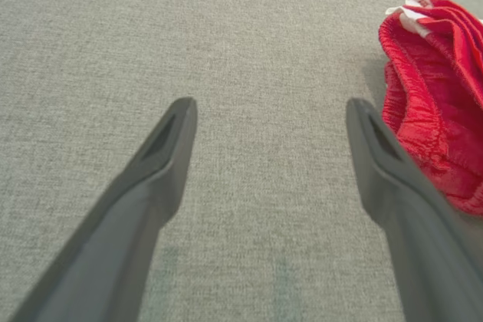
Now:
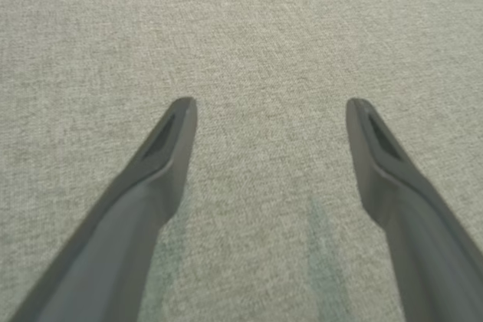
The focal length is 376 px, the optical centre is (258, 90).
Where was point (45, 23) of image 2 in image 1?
[303, 35]
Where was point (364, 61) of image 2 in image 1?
out of view
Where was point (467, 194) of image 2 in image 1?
out of view
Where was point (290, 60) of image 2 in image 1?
hidden
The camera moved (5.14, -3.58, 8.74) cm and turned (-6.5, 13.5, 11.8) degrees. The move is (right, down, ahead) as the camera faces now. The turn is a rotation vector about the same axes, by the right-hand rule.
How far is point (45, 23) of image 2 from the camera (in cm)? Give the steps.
In image 1: (303, 35)
Lens distortion: small
Without the rotation = (303, 35) rotated by (6.5, -13.5, -11.8) degrees = (197, -9)
Shift in x = 197 - 45 = 152 px
Pixels from centre = 197 - 258 = -61 px
Depth = (focal length · move right - pixels from centre · move ahead) / shift = (376 · 5.14 - (-61) · 8.74) / 152 = (1932.64 - (-533.14)) / 152 = 2465.78 / 152 = 16.2 cm
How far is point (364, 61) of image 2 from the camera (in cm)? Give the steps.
In image 1: out of view, so can't triangulate
Depth ≈ 19.0 cm
